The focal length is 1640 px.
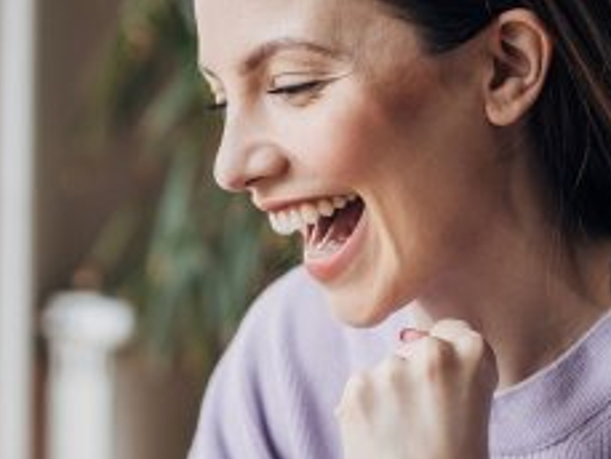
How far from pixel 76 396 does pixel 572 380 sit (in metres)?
2.14

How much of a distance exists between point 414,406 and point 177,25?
86.8 inches

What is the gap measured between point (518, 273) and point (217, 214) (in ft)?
6.70

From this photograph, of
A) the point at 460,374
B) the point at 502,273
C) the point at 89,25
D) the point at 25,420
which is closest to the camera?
the point at 460,374

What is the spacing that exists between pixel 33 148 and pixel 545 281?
1986 millimetres

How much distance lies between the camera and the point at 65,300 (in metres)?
3.17

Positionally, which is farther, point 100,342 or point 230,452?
point 100,342

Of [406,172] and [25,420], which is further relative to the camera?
[25,420]

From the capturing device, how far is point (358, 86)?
1031 mm

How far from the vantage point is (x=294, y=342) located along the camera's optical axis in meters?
1.29

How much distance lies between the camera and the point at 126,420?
3.27 m

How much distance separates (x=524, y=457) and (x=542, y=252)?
15 cm

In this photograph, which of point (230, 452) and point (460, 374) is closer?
point (460, 374)

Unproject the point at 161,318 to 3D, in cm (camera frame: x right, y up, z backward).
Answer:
(-27, -17, -311)

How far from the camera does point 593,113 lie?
1.14 meters

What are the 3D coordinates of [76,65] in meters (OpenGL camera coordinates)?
(-0.52, 0.38, -3.81)

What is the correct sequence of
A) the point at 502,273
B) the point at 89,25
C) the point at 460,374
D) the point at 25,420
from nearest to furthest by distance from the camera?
1. the point at 460,374
2. the point at 502,273
3. the point at 25,420
4. the point at 89,25

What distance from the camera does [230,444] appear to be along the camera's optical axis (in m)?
1.29

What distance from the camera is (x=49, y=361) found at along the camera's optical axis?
3.23 m

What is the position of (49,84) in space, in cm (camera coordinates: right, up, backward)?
(-50, 28, -327)

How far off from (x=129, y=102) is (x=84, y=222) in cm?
80

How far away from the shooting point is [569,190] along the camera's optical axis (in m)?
1.18

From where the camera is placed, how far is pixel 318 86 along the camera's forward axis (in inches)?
40.7
